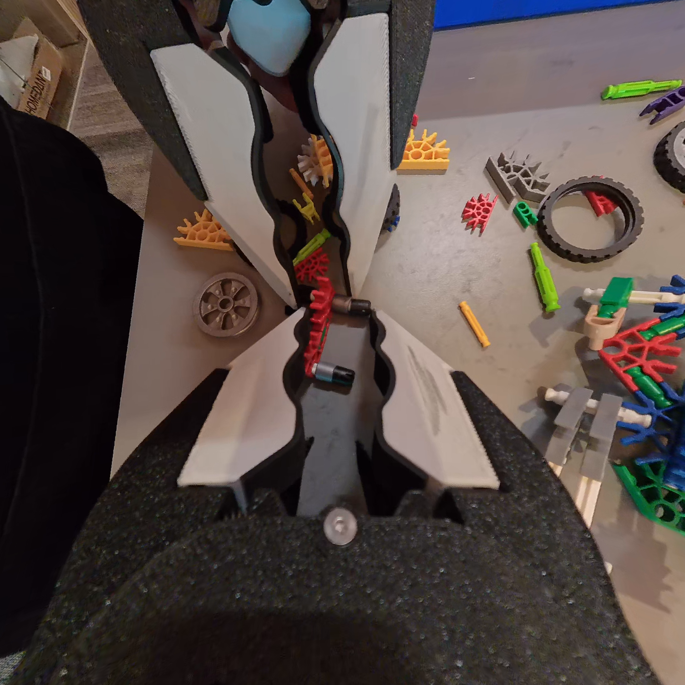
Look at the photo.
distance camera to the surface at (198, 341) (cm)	17
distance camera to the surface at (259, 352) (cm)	10
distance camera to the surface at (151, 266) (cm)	18
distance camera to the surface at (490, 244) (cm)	16
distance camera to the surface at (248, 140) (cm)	10
